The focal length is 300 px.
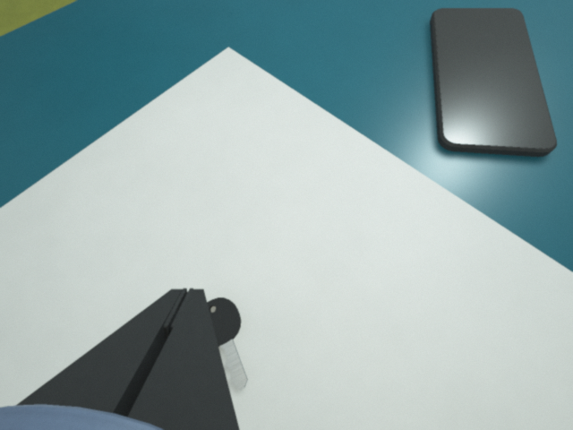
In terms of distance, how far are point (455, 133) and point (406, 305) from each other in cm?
12.7

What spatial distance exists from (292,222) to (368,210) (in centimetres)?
5.1

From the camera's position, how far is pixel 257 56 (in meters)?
0.279

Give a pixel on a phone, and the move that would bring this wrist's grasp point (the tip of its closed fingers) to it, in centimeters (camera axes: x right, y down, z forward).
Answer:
(488, 84), offset (19.3, -13.5, 10.2)

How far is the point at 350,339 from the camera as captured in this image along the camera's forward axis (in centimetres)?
17.0

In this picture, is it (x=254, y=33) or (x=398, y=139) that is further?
(x=254, y=33)

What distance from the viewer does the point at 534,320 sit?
0.165 m

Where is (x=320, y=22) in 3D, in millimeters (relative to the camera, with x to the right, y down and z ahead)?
(33, -185, 292)

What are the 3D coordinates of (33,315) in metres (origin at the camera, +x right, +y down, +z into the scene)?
(-0.161, 0.064, 0.192)

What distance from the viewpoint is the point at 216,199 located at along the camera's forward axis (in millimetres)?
217

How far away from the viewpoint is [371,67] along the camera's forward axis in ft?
0.852

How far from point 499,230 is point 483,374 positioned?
0.279ft

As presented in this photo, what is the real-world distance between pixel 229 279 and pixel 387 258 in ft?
0.325

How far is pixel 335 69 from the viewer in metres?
0.263

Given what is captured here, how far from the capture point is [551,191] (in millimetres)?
197

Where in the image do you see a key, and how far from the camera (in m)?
[226, 336], 0.173 m

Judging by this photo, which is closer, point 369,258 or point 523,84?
point 369,258

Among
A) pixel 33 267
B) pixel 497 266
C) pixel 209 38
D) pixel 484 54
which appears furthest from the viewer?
pixel 209 38

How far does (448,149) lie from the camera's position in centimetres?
21.4
